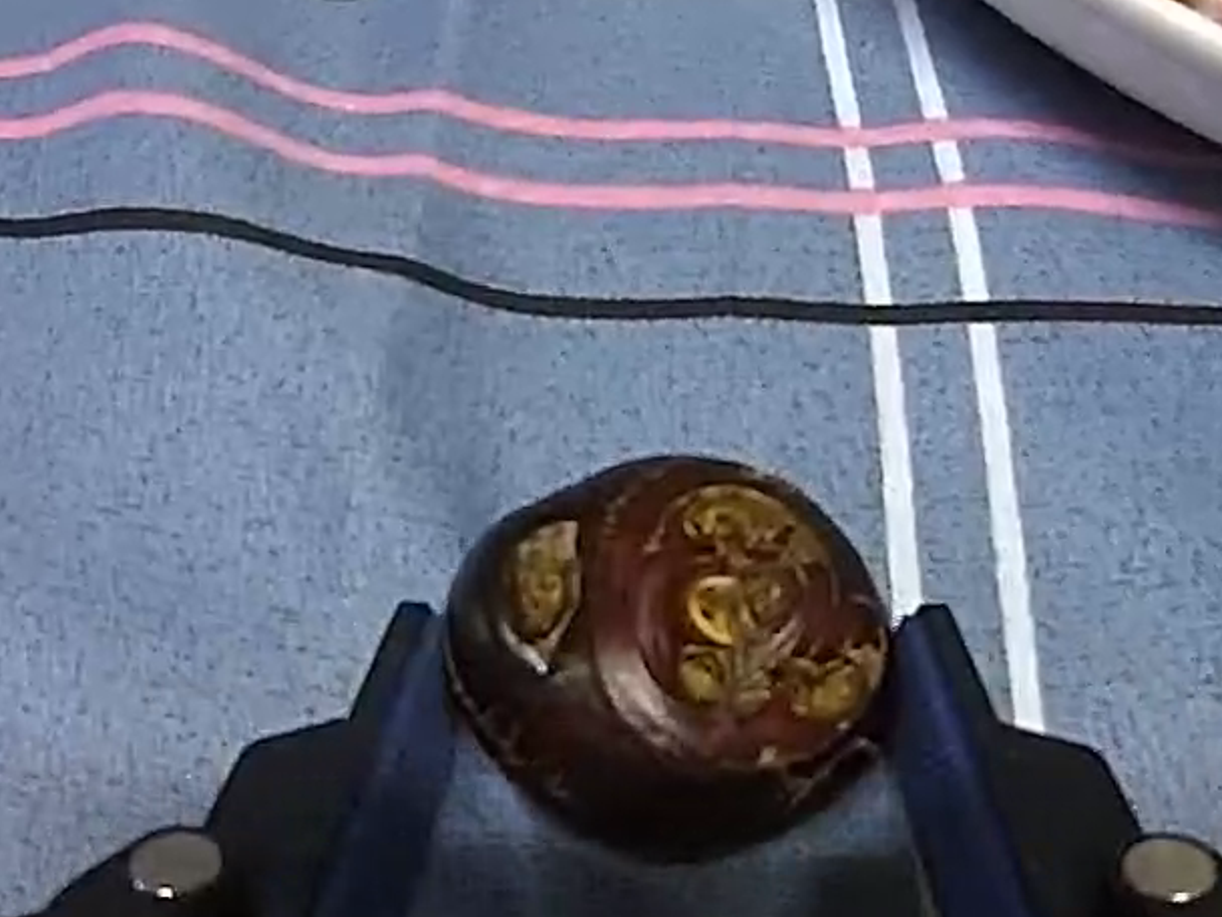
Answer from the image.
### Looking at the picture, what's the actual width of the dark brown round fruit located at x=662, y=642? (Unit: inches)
Approximately 1.6 inches.

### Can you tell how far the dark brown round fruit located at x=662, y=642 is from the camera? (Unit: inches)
Approximately 4.2 inches.

